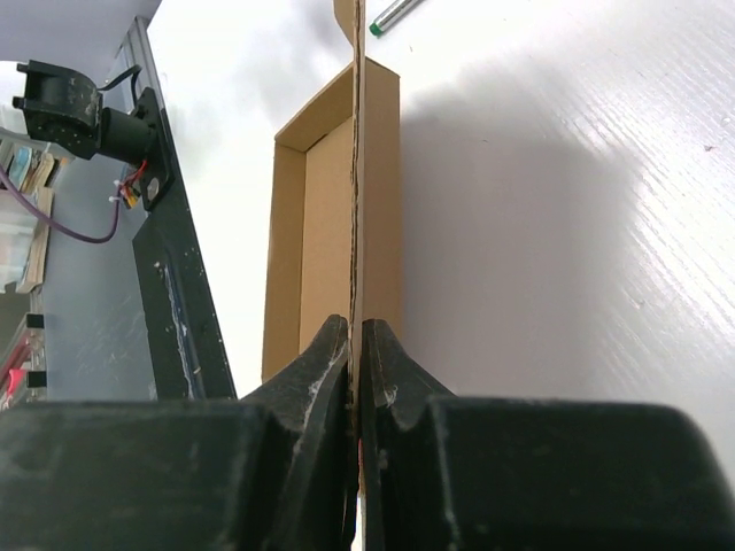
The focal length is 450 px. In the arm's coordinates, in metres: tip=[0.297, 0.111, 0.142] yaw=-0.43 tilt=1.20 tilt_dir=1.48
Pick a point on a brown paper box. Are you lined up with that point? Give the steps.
Brown paper box: at (335, 255)
Where the gripper would land, going straight down: (515, 343)
Gap right in the image ~ -0.125 m
Gap up in the image ~ 0.067 m
Image right, in the arm's axes = (cos(yaw), sin(yaw)) = (cos(-0.43), sin(-0.43)) = (0.909, -0.417)
Image up, in the arm's axes = (-sin(yaw), cos(yaw)) = (0.417, 0.909)
Move = gap right * image right + gap up * image up = -0.125 * (0.909, -0.417) + 0.067 * (0.417, 0.909) = (-0.086, 0.113) m
New position = tip + move = (0.297, 0.111) + (-0.086, 0.113) = (0.211, 0.224) m
Length of the move = sqrt((-0.086)**2 + 0.113**2) = 0.142 m
Lined up (within 0.02 m)? 0.142 >= 0.02, so no
